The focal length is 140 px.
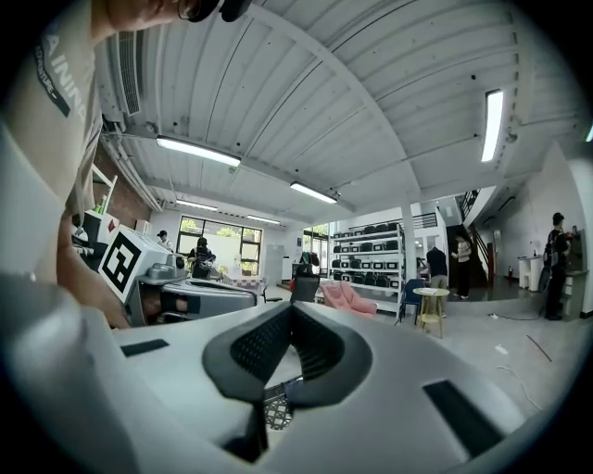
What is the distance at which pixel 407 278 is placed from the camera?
263.0 centimetres

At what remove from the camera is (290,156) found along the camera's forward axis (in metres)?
2.226

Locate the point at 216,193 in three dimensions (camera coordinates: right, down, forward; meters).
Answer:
(-2.171, -1.160, 3.538)

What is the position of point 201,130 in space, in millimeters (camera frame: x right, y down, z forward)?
(-1365, -1527, 1561)

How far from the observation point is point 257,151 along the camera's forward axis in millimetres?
2095

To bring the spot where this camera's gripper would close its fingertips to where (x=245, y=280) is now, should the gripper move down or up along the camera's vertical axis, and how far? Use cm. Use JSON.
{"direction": "down", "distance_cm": 79.0}

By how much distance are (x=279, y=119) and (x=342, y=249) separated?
11.154 feet

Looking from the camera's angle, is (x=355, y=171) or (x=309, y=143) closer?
(x=309, y=143)

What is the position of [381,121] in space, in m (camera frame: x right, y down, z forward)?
(0.999, -1.302, 1.203)

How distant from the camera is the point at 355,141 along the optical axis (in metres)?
1.749

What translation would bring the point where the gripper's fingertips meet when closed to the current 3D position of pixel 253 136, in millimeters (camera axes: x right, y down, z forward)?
(-597, -1501, 1677)

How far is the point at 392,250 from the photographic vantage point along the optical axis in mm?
2728

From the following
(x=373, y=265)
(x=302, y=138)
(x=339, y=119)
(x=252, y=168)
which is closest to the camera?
(x=339, y=119)

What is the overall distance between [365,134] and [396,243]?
90.62 inches

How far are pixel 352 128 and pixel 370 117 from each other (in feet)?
0.907

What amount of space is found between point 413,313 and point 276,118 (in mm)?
4448

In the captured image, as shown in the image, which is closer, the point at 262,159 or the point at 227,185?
the point at 262,159

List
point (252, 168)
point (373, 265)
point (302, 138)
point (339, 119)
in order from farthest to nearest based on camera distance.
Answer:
point (373, 265) > point (252, 168) > point (302, 138) > point (339, 119)

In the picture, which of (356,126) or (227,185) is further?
(227,185)

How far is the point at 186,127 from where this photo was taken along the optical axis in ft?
4.699

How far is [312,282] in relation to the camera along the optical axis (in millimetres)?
1747

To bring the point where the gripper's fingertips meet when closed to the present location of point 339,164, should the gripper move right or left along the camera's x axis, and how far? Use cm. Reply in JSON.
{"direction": "right", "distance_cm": 82.0}

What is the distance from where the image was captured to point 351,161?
2.200m

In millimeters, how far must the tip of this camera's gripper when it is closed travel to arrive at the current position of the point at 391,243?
3462

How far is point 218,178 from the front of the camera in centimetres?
284.1

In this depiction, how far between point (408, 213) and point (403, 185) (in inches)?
28.04

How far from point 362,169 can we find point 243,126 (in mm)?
2161
